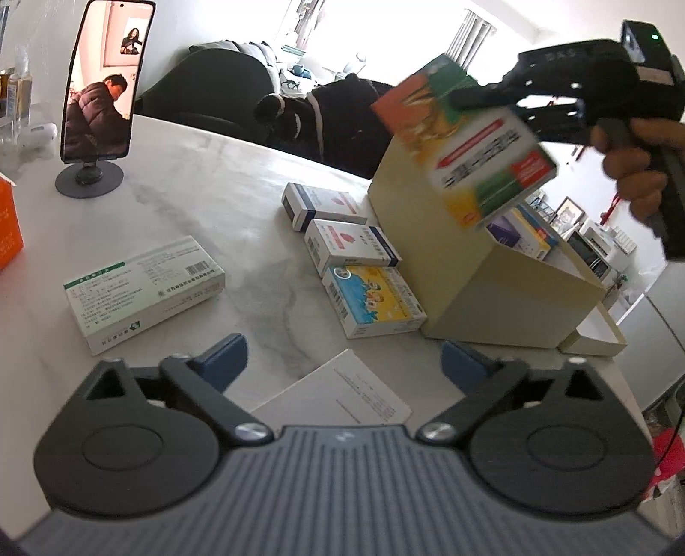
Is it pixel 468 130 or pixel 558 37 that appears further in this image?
pixel 558 37

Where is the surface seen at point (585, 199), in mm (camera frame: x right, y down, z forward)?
(2114, -572, 2179)

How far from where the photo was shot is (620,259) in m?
1.60

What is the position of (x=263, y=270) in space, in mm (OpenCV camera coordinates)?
(-72, 5, 276)

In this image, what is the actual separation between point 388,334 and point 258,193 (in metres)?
0.23

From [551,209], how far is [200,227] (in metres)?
3.10

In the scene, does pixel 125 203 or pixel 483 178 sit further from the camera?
pixel 125 203

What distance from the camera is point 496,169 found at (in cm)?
19.8

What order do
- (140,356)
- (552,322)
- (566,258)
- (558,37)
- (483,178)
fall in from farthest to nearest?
(558,37) → (566,258) → (552,322) → (483,178) → (140,356)

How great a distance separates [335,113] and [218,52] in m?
0.48

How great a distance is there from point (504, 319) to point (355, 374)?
0.18 m

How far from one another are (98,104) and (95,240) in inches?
5.00

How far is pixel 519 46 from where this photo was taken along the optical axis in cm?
309.4

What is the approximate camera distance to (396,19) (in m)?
3.52

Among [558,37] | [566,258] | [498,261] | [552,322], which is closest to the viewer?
[498,261]

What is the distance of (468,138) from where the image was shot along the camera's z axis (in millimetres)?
205

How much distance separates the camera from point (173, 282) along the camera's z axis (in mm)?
194

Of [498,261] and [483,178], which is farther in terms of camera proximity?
[498,261]

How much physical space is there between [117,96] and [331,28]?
4.62m

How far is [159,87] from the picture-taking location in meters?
0.80

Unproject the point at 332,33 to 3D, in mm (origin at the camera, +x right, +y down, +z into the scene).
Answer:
(-179, -3243, 3627)

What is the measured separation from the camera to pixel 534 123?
20.2cm

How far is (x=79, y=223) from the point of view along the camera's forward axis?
213mm
